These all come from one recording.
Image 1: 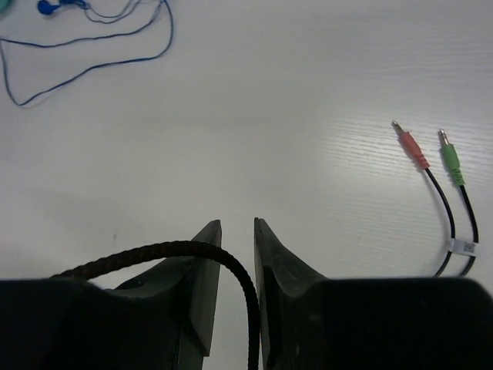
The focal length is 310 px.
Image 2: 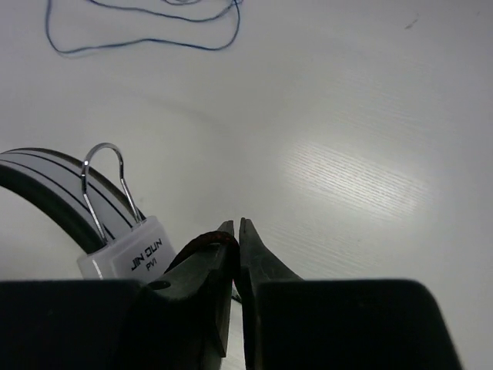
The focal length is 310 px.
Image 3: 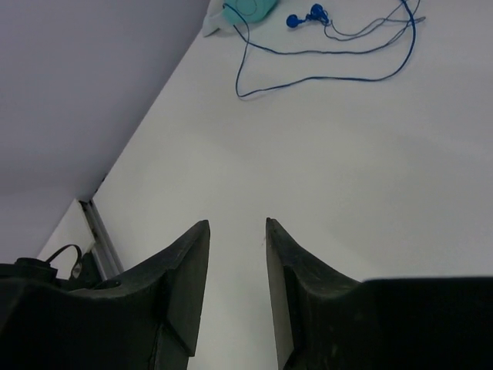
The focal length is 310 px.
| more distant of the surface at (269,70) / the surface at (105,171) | The surface at (105,171) |
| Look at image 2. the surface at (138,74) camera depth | 37.5 cm |
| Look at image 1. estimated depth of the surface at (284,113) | 29.0 cm |
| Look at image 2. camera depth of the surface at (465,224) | 32.6 cm |
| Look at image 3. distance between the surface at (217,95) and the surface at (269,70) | 10.0 cm |
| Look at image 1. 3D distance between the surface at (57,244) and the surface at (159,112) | 19.4 cm |
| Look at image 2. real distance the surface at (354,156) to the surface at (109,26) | 34.7 cm |
